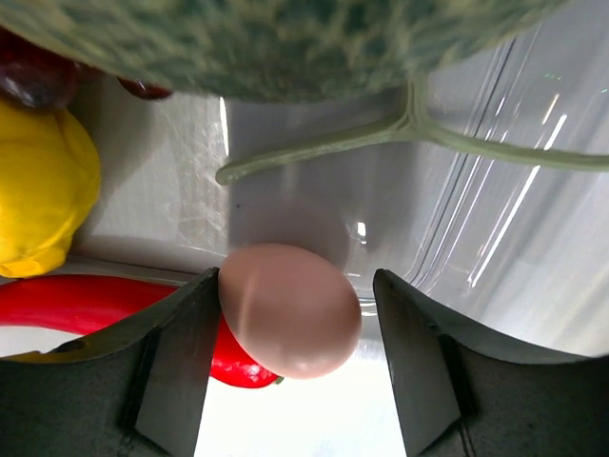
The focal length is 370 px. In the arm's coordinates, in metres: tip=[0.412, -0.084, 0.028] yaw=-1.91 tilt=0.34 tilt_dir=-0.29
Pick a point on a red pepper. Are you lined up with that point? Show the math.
Red pepper: at (74, 304)
Where the gripper would land: (301, 280)
Gap right in the picture ≈ -0.090 m
Gap up in the picture ≈ -0.009 m
Picture right, in the arm's axes = (cos(yaw), sin(yaw)) = (cos(-1.91), sin(-1.91)) = (-0.333, -0.943)
Picture up, in the arm's axes = (-sin(yaw), cos(yaw)) = (0.943, -0.333)
Move = gap right * picture right + gap up * picture up = -0.090 * (-0.333, -0.943) + (-0.009) * (0.943, -0.333) = (0.021, 0.088) m
New position = tip + move = (0.412, -0.084) + (0.021, 0.088) = (0.433, 0.004) m
Distance to move = sqrt(0.021^2 + 0.088^2) = 0.090 m
Lined up (within 0.02 m)? 0.090 >= 0.02, so no
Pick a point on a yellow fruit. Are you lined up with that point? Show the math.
Yellow fruit: at (49, 159)
Where the gripper would land: (301, 280)
Gap right in the picture ≈ -0.066 m
Gap up in the picture ≈ 0.060 m
Picture right, in the arm's axes = (cos(yaw), sin(yaw)) = (cos(-1.91), sin(-1.91)) = (-0.333, -0.943)
Picture up, in the arm's axes = (-sin(yaw), cos(yaw)) = (0.943, -0.333)
Move = gap right * picture right + gap up * picture up = -0.066 * (-0.333, -0.943) + 0.060 * (0.943, -0.333) = (0.079, 0.042) m
New position = tip + move = (0.412, -0.084) + (0.079, 0.042) = (0.491, -0.042) m
Distance to move = sqrt(0.079^2 + 0.042^2) = 0.089 m
Lined up (within 0.02 m)? 0.089 >= 0.02, so no
